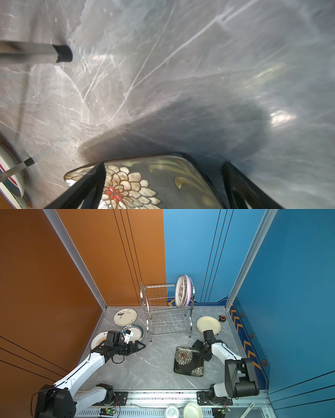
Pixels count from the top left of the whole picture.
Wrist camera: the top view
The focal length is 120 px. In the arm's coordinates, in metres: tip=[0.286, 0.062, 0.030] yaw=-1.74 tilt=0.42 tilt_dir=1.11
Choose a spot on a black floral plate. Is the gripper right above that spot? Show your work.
Black floral plate: at (145, 182)
Going straight down, the gripper lands at: (166, 159)
Offset right in the image ≈ -0.024 m
Offset up in the image ≈ -0.040 m
Image right, in the arm's axes = (cos(yaw), sin(yaw)) = (cos(-1.74), sin(-1.74)) = (-0.168, -0.986)
Image up, in the arm's axes = (-sin(yaw), cos(yaw)) = (0.986, -0.168)
Move = offset right × image right + offset up × image up = -0.024 × (-0.168, -0.986) + (-0.040) × (0.986, -0.168) = (-0.035, 0.030) m
Goal = tip + move = (0.286, 0.062) + (-0.035, 0.030) = (0.251, 0.092) m
Length of the move = √((-0.035)² + 0.030²) = 0.046 m
Lined up (within 0.02 m)? 0.046 ≥ 0.02, so no
